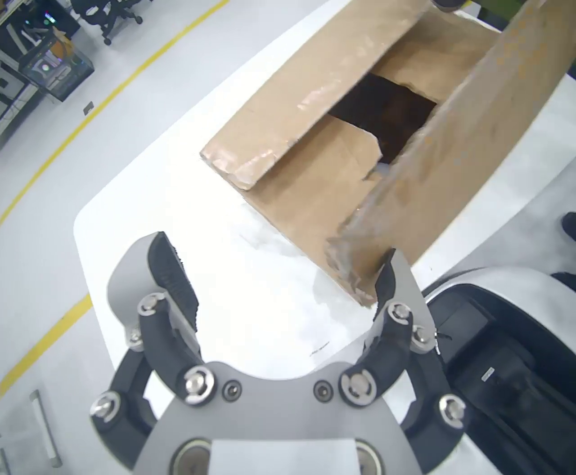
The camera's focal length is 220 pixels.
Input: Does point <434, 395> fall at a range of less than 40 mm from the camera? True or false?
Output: False.
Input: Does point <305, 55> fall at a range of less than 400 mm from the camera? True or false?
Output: True.
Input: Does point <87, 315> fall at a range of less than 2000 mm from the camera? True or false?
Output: True.
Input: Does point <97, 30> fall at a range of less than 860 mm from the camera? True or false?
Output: False.
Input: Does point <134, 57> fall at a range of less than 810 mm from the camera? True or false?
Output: False.
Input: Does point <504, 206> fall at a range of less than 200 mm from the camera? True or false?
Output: False.
